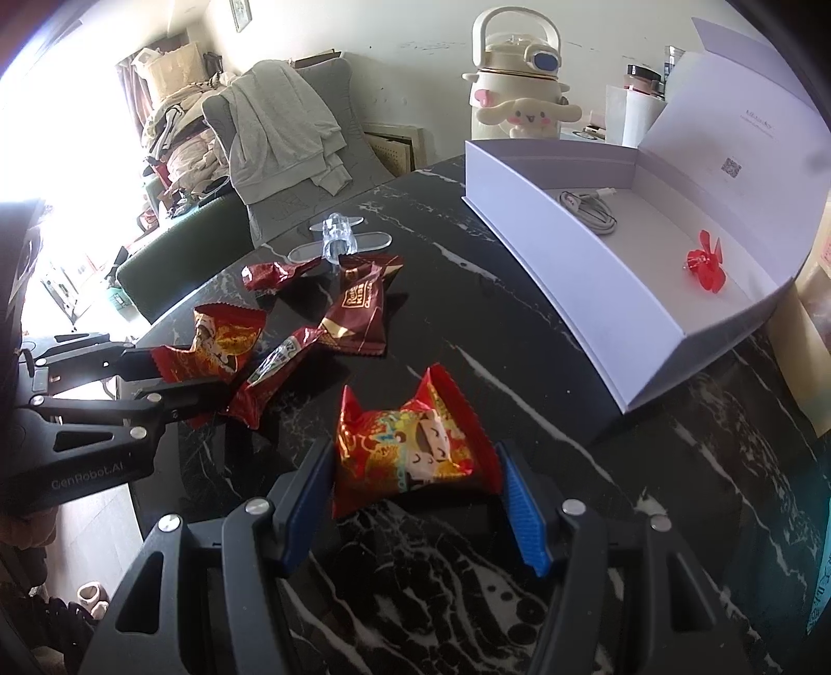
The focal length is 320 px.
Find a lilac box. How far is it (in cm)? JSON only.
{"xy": [642, 317], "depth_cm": 10.8}
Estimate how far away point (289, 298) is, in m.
0.205
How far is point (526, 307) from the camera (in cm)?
17.9
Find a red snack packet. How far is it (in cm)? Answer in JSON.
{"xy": [353, 322], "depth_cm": 17.3}
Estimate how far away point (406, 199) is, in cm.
27.3
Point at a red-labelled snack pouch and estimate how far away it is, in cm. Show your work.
Position in the image: (431, 441)
Edge pixels: (336, 448), (481, 426)
Size in pixels = √((481 − 336)² + (448 − 426)²) = 147 px
Real size ≈ 5.0 cm
Distance from the camera = focal length × real size ÷ size in pixels = 320 × 5.0 ÷ 147 = 10.9 cm
